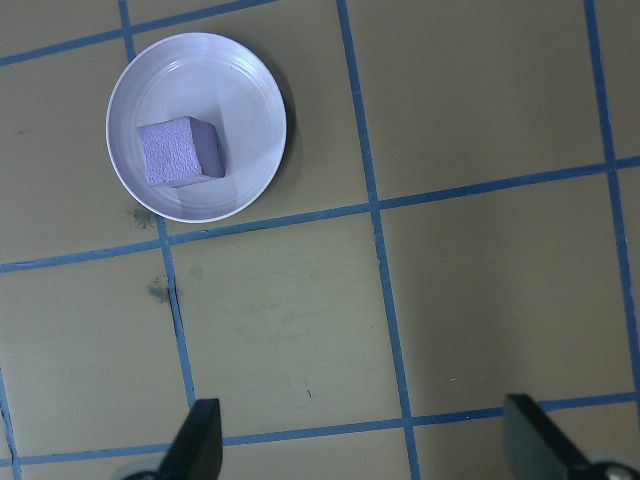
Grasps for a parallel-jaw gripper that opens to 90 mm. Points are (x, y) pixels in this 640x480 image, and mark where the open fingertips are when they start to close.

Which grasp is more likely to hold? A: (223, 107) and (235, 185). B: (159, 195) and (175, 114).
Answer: B

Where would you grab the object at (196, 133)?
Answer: [[168, 116], [204, 191]]

